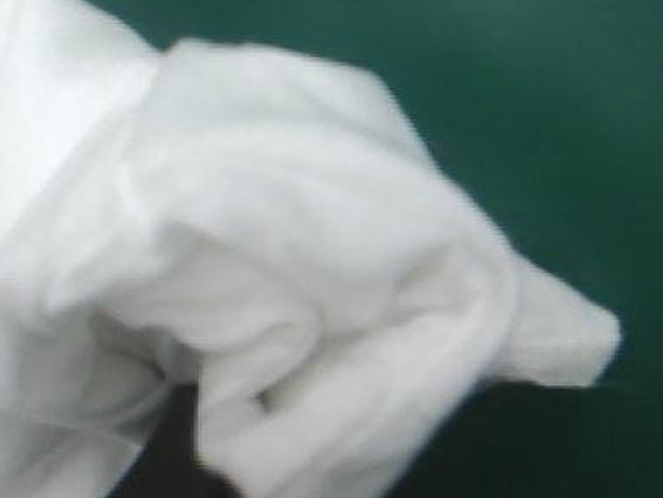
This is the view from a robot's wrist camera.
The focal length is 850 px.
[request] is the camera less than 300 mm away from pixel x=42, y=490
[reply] yes
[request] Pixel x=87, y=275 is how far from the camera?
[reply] Roughly 90 mm.
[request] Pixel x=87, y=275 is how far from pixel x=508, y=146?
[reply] I get 53 mm.
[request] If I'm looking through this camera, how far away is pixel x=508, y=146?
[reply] The depth is 107 mm.
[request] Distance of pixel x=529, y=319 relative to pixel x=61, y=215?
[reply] 55 mm or so.
